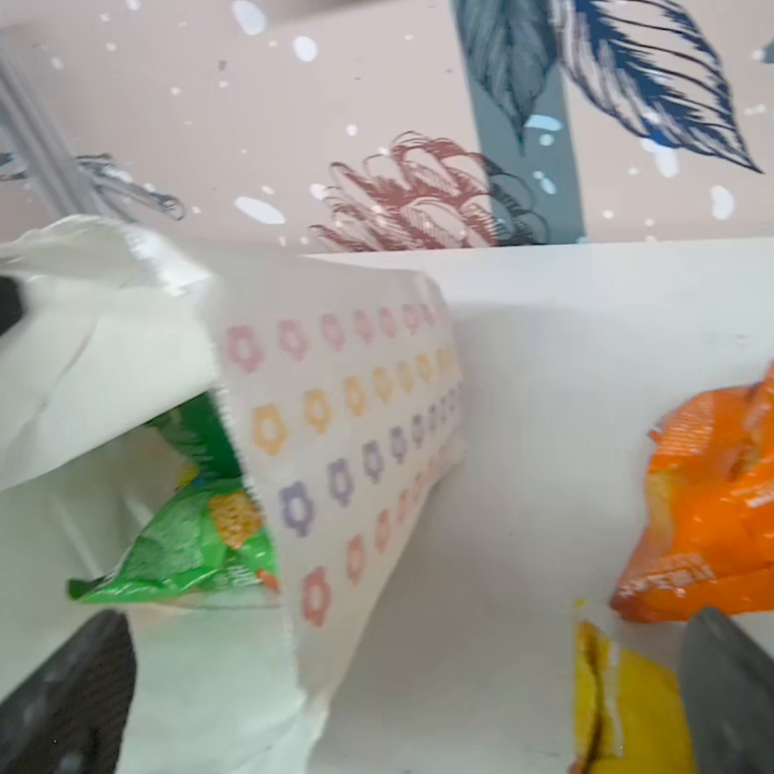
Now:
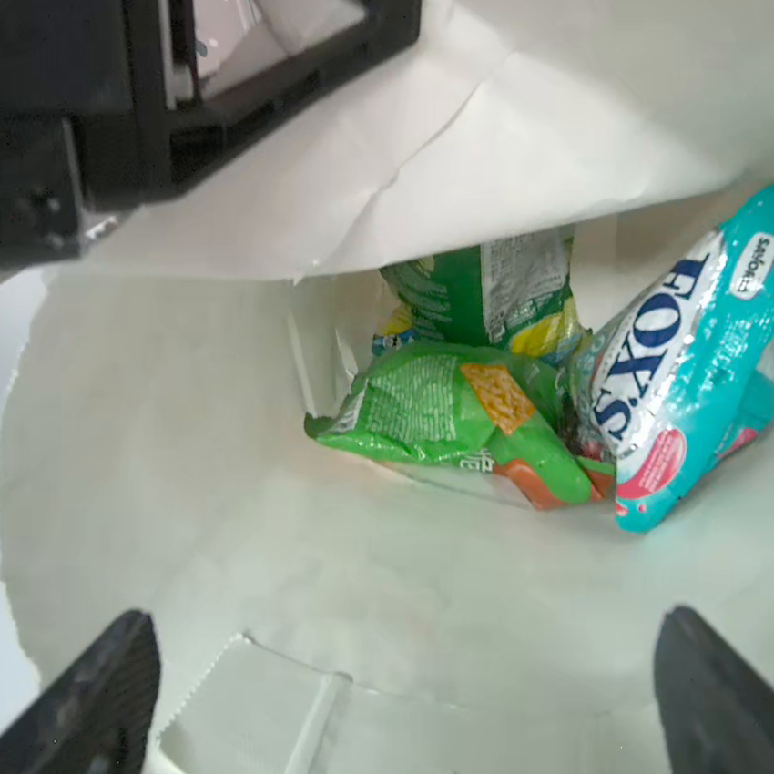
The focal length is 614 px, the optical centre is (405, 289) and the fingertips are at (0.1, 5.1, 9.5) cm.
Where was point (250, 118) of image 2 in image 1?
out of view
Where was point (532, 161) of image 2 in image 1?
[167, 350]
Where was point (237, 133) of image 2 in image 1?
out of view
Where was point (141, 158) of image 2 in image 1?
out of view
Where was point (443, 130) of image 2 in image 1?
[77, 355]
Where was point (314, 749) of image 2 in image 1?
out of view
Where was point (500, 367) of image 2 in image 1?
[239, 492]
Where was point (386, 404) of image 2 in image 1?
[149, 550]
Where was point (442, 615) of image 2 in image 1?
[183, 717]
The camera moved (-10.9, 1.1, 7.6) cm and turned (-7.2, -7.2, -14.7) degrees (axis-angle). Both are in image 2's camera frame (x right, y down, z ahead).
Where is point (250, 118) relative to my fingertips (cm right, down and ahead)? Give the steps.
Same point in image 1: out of view, so can't triangulate
Estimated depth ≈ 12.9 cm
Right of the camera ≈ -3.2 cm
Down from the camera ≈ -3.3 cm
From the fingertips = (right, down, depth) − fingertips = (-3.2, -3.3, 12.9) − (0.1, 5.1, 9.5) = (-3.3, -8.4, 3.4) cm
Would closing now pinch that exact spot? no
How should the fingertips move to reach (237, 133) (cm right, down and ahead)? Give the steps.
Same point in image 1: out of view, so can't triangulate
Estimated depth ≈ 12.7 cm
Right of the camera ≈ -3.5 cm
Down from the camera ≈ -3.0 cm
From the fingertips = (right, down, depth) − fingertips = (-3.5, -3.0, 12.7) − (0.1, 5.1, 9.5) = (-3.6, -8.1, 3.2) cm
Would closing now pinch that exact spot? no
